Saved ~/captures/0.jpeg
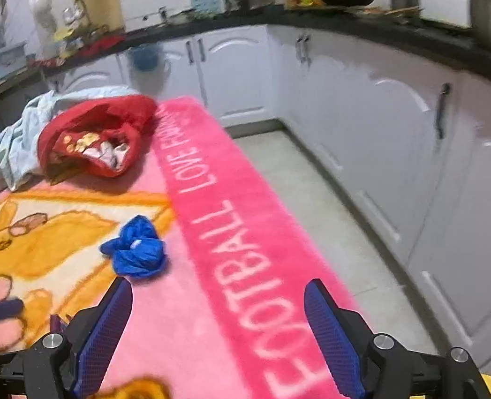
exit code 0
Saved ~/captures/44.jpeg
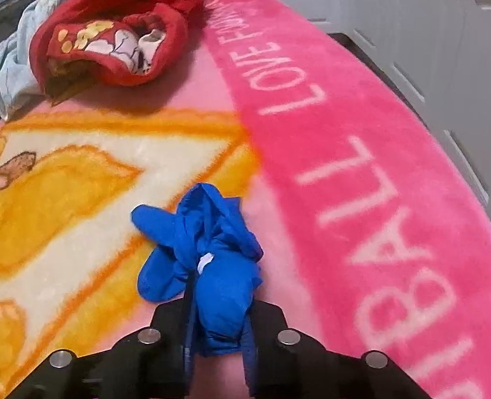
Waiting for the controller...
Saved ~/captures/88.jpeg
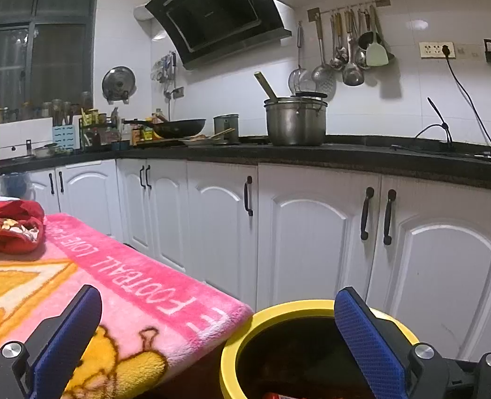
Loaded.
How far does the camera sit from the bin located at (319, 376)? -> 436mm
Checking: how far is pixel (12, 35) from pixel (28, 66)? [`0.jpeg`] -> 419mm
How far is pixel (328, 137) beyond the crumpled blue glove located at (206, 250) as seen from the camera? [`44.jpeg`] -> 61mm
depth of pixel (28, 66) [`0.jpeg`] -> 1102mm
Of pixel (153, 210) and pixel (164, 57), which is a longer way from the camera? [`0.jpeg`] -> Pixel (164, 57)
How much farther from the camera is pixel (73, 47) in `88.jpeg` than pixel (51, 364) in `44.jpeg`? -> 1842mm
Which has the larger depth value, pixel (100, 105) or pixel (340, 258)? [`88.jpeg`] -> Pixel (100, 105)
